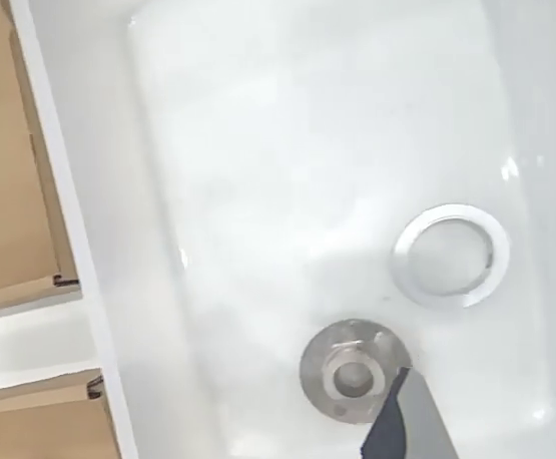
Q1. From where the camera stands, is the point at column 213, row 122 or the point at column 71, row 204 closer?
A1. the point at column 71, row 204

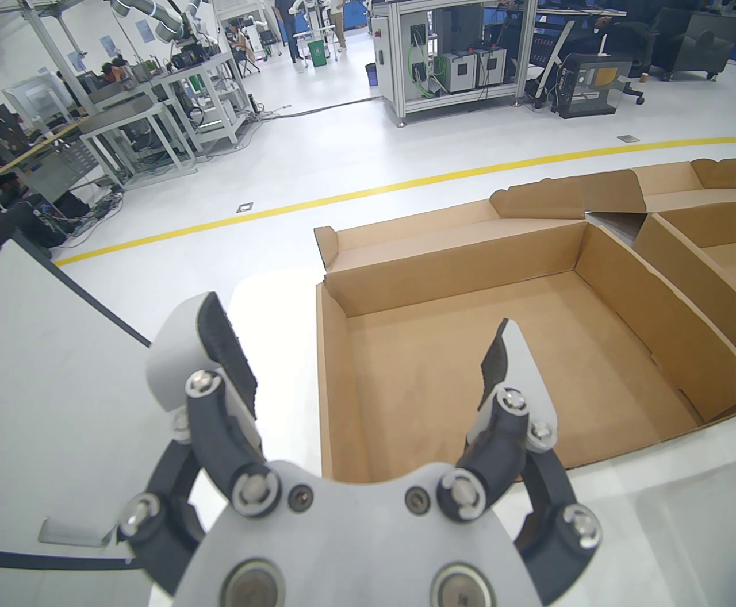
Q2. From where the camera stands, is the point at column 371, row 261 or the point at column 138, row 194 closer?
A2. the point at column 371, row 261

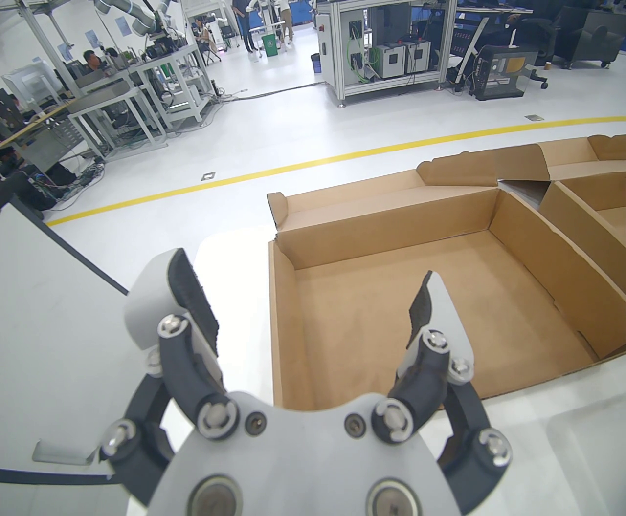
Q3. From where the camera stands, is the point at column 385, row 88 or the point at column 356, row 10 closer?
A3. the point at column 356, row 10

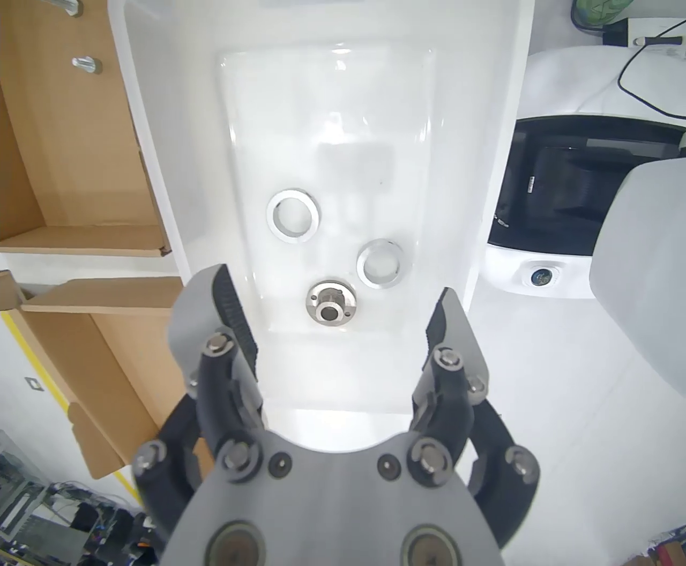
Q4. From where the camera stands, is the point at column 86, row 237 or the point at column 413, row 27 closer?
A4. the point at column 413, row 27

